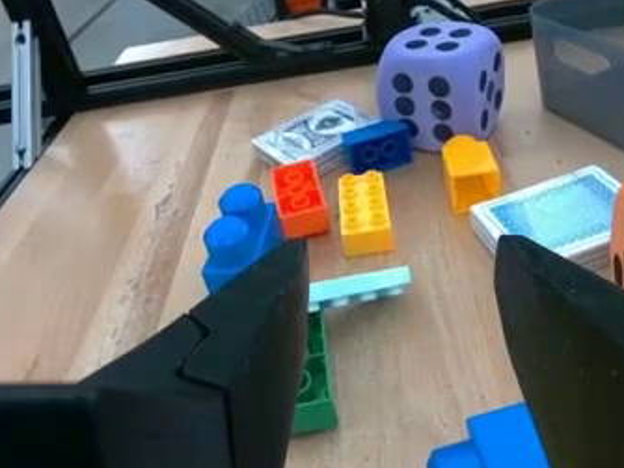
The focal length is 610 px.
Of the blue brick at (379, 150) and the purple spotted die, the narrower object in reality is the blue brick.
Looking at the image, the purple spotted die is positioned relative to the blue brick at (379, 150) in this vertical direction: up.
